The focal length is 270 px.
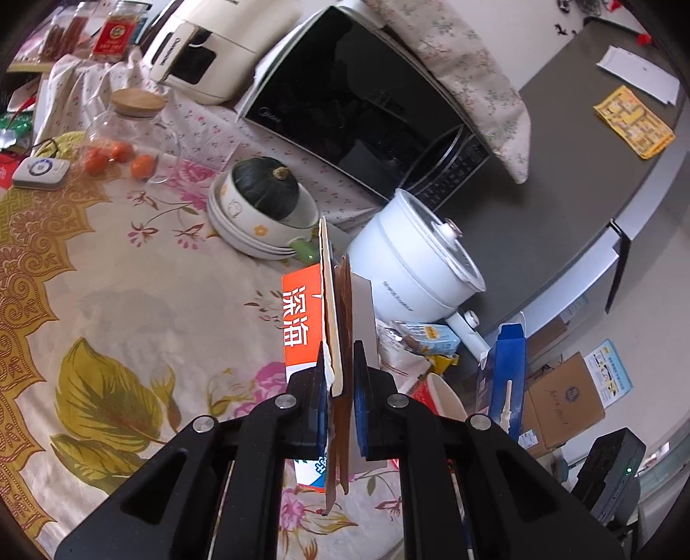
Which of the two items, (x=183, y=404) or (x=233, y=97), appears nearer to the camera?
(x=183, y=404)

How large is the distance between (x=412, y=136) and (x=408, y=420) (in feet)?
1.624

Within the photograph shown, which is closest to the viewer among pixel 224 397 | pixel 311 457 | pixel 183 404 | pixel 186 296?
pixel 311 457

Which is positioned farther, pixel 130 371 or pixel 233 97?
pixel 233 97

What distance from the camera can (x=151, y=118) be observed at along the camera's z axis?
220 mm

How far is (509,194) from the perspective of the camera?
58.4cm

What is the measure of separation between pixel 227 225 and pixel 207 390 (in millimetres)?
201

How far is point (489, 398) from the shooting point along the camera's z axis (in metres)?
0.154

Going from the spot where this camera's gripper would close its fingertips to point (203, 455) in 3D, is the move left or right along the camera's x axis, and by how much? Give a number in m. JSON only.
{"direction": "left", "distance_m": 0.035}

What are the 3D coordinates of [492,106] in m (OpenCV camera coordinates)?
(0.294, -0.343, 0.360)

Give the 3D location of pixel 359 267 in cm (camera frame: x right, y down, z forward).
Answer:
(3.3, -2.8, 43.1)

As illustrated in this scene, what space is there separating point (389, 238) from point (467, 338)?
25.6cm

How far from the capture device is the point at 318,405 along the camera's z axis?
0.080m

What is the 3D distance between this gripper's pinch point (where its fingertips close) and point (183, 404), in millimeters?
162

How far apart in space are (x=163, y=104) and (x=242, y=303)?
0.950ft

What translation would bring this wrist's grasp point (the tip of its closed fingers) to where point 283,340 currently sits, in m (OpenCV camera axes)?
(-0.067, 0.032, 0.176)

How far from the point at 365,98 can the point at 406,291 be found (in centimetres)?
32.8

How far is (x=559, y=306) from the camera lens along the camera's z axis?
16.67 inches

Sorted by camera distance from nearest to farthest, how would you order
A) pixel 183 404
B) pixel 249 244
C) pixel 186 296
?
pixel 183 404
pixel 186 296
pixel 249 244

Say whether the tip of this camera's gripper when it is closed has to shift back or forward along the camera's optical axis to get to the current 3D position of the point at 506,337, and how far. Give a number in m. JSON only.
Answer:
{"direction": "forward", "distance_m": 0.033}

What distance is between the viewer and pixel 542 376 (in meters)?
0.891

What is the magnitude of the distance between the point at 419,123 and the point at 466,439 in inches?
19.66

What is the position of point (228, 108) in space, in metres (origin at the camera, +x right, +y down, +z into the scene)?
(-0.224, -0.357, 0.416)

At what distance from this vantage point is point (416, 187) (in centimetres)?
51.7

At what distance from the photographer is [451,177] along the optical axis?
1.654ft

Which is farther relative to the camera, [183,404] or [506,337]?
[183,404]

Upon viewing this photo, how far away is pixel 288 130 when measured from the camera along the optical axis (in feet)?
1.265
